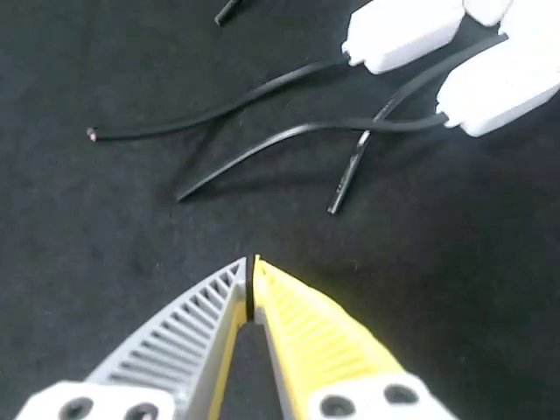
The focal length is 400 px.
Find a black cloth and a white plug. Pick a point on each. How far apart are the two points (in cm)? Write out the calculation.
Black cloth: pixel (438, 253), depth ≈ 16.2 cm
White plug: pixel (391, 32), depth ≈ 18.0 cm
Offset in the image plane ≈ 9.8 cm
Depth offset = 18.0 − 16.2 = 1.8 cm
Total distance = √(offset in the image plane² + depth offset²) = √(9.8² + 1.8²) = 10.0 cm
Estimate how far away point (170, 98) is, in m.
0.19
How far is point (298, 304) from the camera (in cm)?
10.3
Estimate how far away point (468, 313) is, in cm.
15.3
